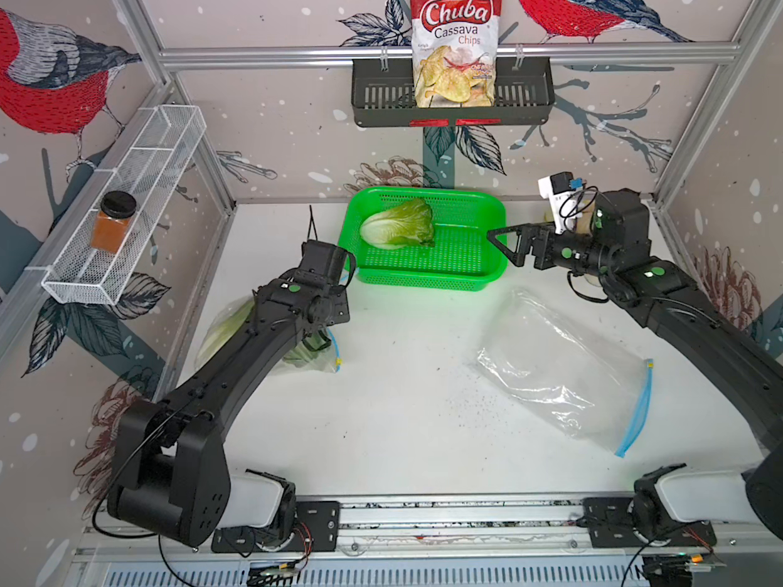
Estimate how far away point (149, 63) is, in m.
0.937
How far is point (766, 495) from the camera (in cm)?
44.3
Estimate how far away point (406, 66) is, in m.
0.922
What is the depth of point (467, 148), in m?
1.195
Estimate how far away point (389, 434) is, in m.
0.846
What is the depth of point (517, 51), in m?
0.926
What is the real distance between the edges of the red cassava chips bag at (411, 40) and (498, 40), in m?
0.168
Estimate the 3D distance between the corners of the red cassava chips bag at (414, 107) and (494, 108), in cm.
16.0
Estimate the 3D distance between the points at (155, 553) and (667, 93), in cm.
135.4
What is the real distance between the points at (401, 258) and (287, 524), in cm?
59.1
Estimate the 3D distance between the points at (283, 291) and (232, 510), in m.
0.260
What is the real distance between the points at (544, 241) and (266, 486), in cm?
51.5
